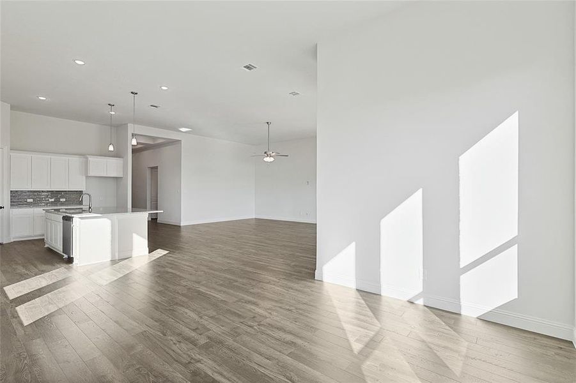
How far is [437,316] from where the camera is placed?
2797 mm

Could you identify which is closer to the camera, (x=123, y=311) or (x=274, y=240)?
(x=123, y=311)

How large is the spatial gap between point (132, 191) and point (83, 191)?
14.6 feet

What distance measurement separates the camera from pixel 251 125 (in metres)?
8.98

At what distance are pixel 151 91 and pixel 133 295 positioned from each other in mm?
4182

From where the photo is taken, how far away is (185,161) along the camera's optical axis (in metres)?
10.1

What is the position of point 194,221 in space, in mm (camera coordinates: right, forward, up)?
(-3346, 10305, -1058)

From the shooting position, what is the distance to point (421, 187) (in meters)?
3.11

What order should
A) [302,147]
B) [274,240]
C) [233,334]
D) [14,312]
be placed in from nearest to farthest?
[233,334] < [14,312] < [274,240] < [302,147]

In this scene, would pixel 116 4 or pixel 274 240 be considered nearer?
pixel 116 4

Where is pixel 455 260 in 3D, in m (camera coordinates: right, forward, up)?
(1.68, 2.90, -0.69)

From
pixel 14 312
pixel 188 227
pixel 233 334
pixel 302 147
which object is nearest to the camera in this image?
pixel 233 334

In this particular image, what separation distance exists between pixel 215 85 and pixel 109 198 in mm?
5684

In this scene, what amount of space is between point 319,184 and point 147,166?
31.9 ft

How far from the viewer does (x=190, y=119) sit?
8078mm

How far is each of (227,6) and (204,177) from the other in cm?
804

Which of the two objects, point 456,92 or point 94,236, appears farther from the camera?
point 94,236

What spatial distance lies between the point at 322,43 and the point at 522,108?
242 centimetres

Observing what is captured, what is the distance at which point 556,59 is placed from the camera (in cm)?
243

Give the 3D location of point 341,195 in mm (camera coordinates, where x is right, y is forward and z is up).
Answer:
(689, 3713, -45)

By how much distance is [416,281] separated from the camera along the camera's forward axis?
10.3 ft

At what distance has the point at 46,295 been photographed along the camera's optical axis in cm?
336

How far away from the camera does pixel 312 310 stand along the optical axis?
2945 millimetres
